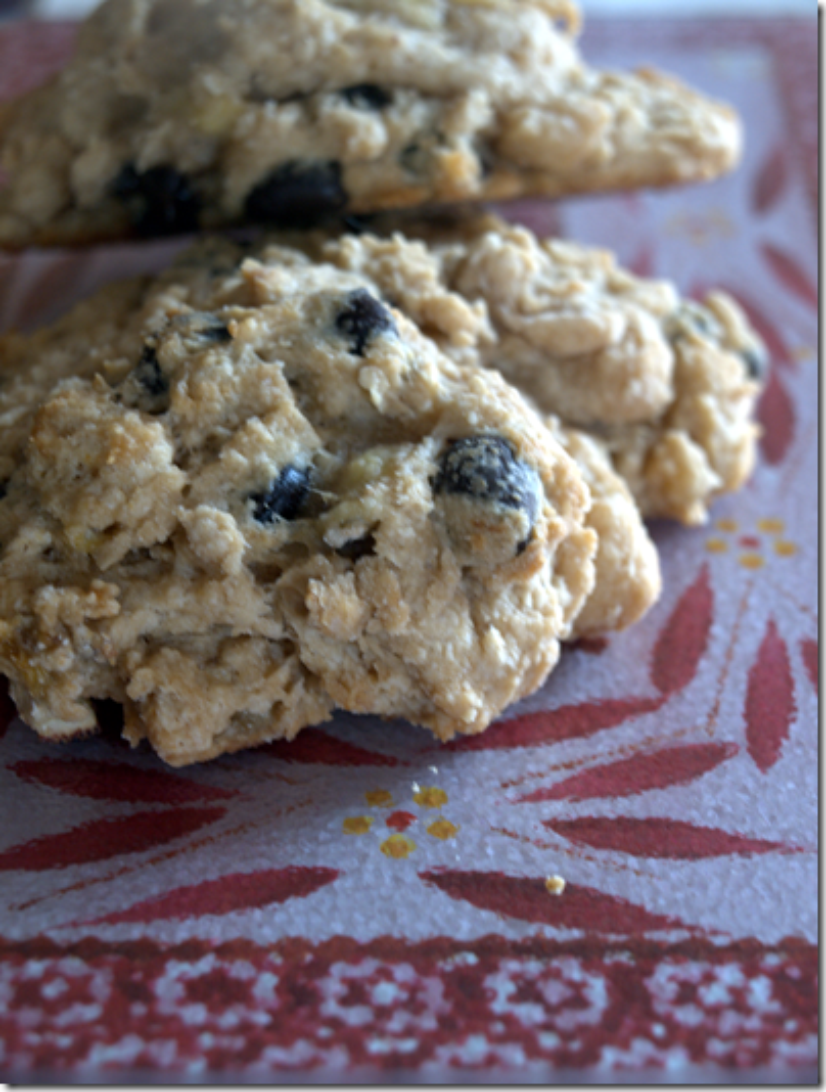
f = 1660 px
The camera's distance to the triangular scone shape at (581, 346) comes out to 23 cm.
